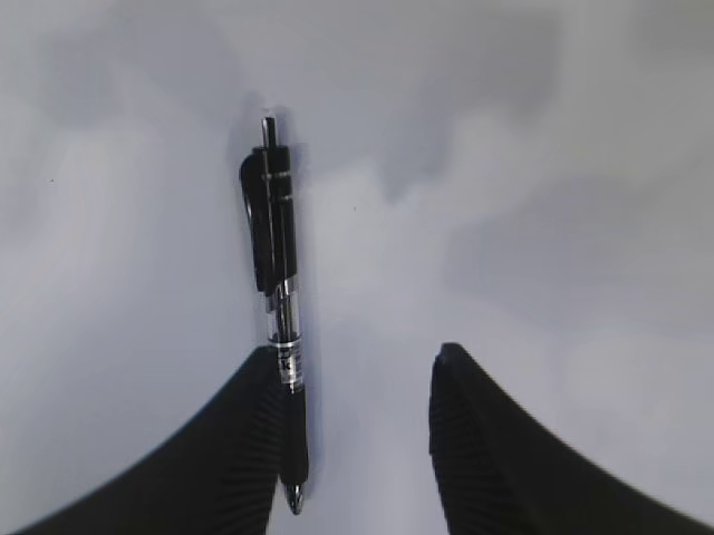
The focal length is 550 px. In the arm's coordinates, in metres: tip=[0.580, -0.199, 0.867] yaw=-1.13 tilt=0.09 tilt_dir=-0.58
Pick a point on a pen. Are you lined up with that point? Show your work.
Pen: pixel (280, 269)
Spot straight below the gripper: (334, 242)
Offset right in the picture ≈ -0.019 m
Offset up in the picture ≈ -0.004 m
Picture right, in the arm's axes = (cos(yaw), sin(yaw)) = (cos(-1.13), sin(-1.13)) = (0.427, -0.904)
Picture up, in the arm's axes = (-sin(yaw), cos(yaw)) = (0.904, 0.427)
Move = offset right * picture right + offset up * picture up = -0.019 * (0.427, -0.904) + (-0.004) * (0.904, 0.427) = (-0.012, 0.015) m
New position = tip + move = (0.580, -0.199) + (-0.012, 0.015) = (0.568, -0.184) m
Distance to move = sqrt((-0.012)^2 + 0.015^2) = 0.019 m
Lined up (within 0.02 m)? 0.019 < 0.02, so yes
